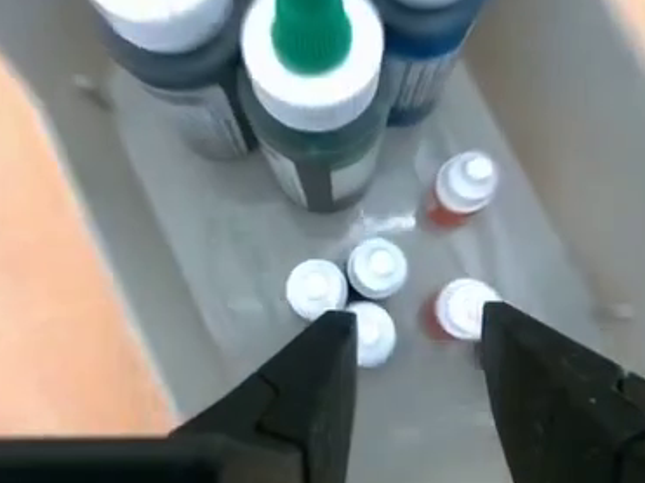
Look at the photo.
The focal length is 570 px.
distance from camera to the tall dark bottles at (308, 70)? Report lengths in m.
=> 0.103 m
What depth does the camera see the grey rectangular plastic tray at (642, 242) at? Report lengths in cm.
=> 15.1 cm
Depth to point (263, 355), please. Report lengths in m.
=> 0.193 m
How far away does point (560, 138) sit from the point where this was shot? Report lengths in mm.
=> 168 mm
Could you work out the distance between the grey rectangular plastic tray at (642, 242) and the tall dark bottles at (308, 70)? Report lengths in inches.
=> 4.3 in
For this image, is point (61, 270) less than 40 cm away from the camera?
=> yes
